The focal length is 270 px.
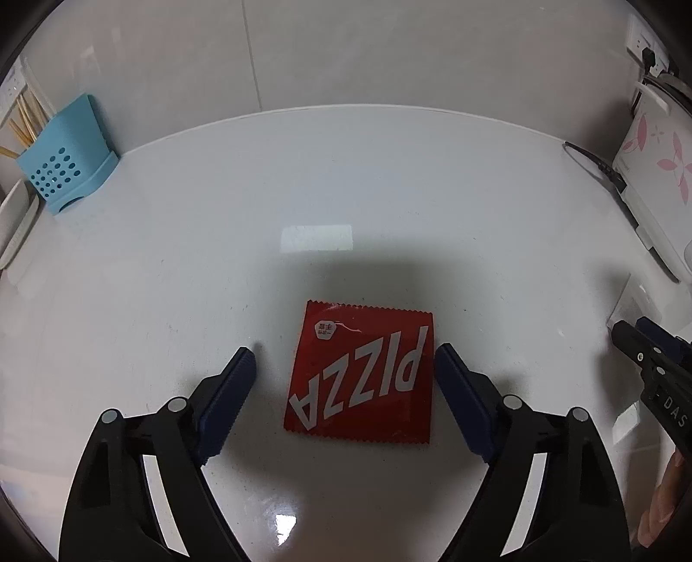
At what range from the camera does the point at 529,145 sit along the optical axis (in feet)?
0.769

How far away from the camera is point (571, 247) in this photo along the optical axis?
0.503 ft

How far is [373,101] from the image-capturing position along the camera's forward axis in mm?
254

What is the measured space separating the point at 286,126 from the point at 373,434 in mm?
271

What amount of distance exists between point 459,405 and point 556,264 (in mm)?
140

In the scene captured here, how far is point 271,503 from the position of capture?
3.31 inches

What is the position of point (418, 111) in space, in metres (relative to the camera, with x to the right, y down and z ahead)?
(0.087, -0.201, 0.254)

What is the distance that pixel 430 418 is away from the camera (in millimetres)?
104

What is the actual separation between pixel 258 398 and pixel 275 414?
0.035ft

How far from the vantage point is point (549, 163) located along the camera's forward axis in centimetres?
21.8

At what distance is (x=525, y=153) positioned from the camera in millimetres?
222

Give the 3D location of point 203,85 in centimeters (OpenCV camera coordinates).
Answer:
(-16.1, -22.8, 20.8)

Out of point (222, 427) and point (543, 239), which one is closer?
point (222, 427)

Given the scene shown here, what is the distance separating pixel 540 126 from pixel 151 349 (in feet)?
1.612

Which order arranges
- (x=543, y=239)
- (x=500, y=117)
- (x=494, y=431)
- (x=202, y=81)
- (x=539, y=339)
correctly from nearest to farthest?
(x=494, y=431) → (x=539, y=339) → (x=543, y=239) → (x=202, y=81) → (x=500, y=117)

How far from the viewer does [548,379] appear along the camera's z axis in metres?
0.107

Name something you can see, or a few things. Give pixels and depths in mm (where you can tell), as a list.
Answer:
- white dish [13, 224]
- red packet printed PIZZA [363, 376]: 112 mm
- blue utensil holder [65, 164]
- white counter [346, 194]: 175 mm
